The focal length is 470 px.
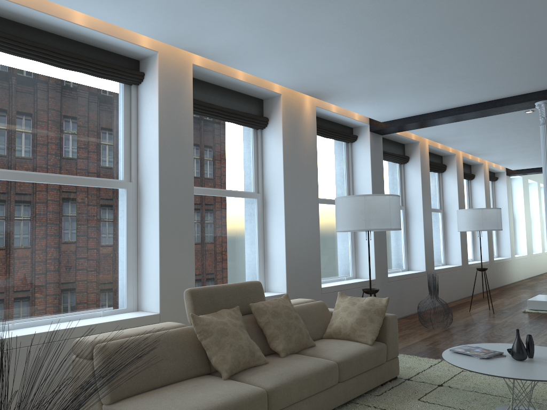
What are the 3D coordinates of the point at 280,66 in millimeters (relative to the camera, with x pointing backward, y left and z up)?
(-4699, -72, 1370)

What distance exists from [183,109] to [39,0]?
1.43 meters

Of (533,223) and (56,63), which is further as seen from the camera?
(533,223)

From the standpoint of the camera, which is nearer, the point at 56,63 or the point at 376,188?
the point at 56,63

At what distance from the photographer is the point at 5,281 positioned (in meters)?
3.48

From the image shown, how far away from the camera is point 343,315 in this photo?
4259mm

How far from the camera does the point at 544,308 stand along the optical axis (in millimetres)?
7754

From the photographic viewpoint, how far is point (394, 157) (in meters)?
8.23

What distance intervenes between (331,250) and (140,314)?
335cm

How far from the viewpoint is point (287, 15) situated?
3.62m

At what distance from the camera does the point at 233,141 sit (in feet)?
17.9

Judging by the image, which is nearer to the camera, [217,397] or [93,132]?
[217,397]

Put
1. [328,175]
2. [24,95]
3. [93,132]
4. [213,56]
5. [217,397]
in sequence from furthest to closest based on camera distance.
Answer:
[328,175] → [213,56] → [93,132] → [24,95] → [217,397]

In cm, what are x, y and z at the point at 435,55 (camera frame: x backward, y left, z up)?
(-449, -153, 142)

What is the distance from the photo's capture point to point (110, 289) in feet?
13.5

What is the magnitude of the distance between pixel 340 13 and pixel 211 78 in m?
1.80

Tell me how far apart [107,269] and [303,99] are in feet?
10.5

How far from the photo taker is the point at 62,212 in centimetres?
384

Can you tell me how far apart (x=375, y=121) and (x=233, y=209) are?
9.73ft

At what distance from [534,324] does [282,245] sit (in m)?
3.99

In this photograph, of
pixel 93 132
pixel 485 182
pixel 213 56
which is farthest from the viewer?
pixel 485 182

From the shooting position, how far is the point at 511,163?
11442 millimetres

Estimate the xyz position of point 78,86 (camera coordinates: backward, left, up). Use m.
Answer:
(-4.06, 1.67, 1.01)
